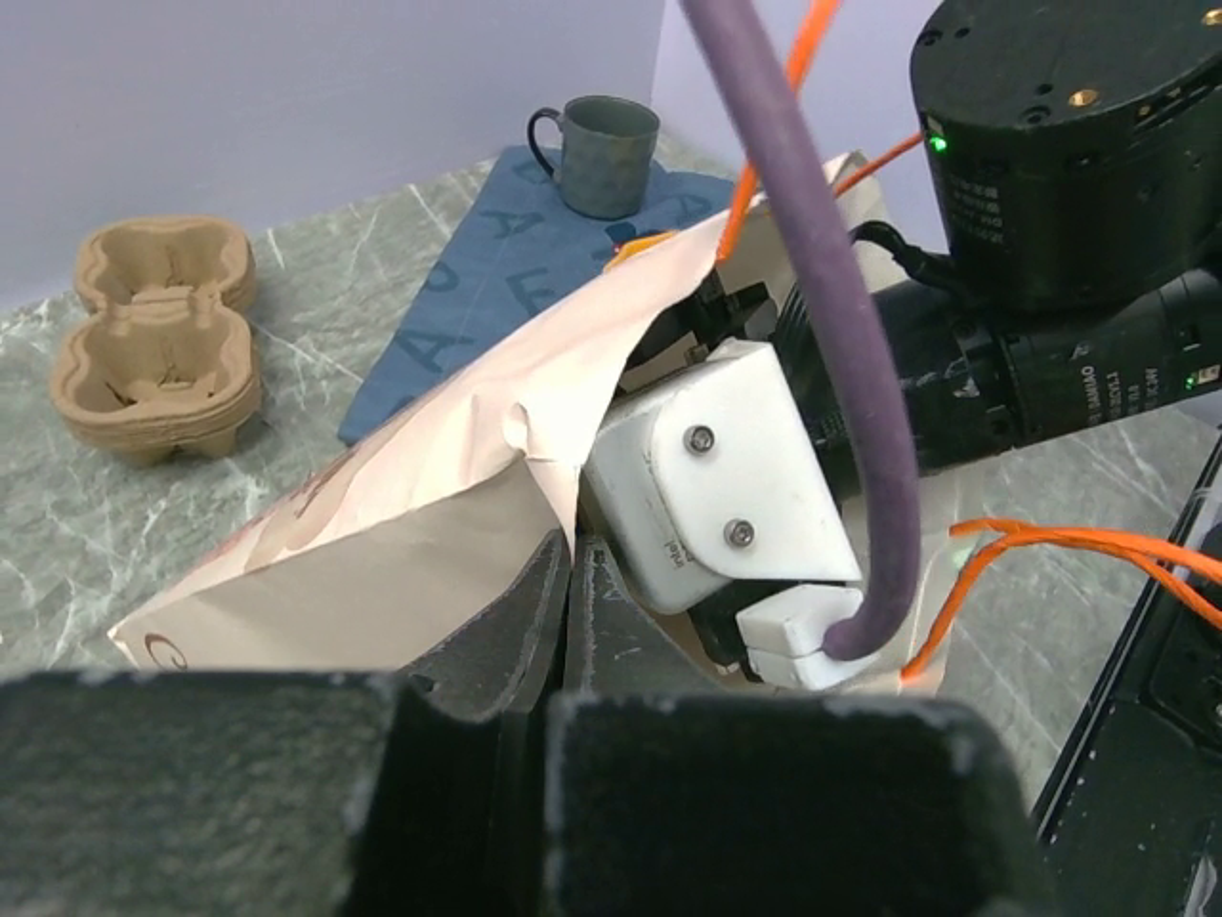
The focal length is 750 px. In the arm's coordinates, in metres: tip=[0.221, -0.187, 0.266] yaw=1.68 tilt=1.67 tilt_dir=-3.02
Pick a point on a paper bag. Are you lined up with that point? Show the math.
Paper bag: at (405, 539)
Where the gripper would land, going straight down: (578, 552)
Gap right in the picture ≈ -0.037 m
Gap up in the picture ≈ 0.010 m
Picture right, in the arm's axes = (cos(yaw), sin(yaw)) = (cos(1.68), sin(1.68)) = (-0.109, 0.994)
Picture up, in the arm's axes = (-sin(yaw), cos(yaw)) = (-0.994, -0.109)
Move = gap right × picture right + gap up × picture up = -0.037 × (-0.109, 0.994) + 0.010 × (-0.994, -0.109) = (-0.006, -0.038) m
Target = tip + move = (0.221, -0.187) + (-0.006, -0.038) = (0.215, -0.225) m
Length of the move = √((-0.006)² + (-0.038)²) = 0.038 m
Lined up (within 0.02 m)? 0.038 ≥ 0.02, so no
